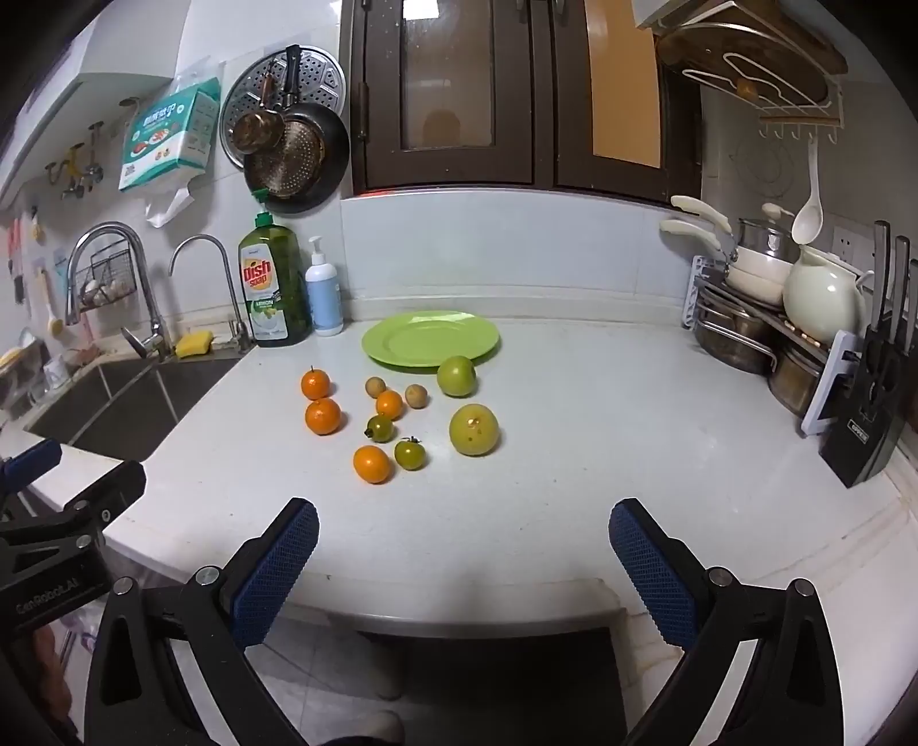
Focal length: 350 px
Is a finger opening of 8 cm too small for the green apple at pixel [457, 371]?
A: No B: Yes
A
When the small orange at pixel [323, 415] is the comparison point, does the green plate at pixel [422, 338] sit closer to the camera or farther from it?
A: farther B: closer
A
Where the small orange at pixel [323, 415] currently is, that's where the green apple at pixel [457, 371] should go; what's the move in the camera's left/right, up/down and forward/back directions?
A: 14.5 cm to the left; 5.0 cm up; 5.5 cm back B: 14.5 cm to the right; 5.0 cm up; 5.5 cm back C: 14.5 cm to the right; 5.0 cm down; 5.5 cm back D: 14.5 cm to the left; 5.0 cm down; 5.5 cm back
D
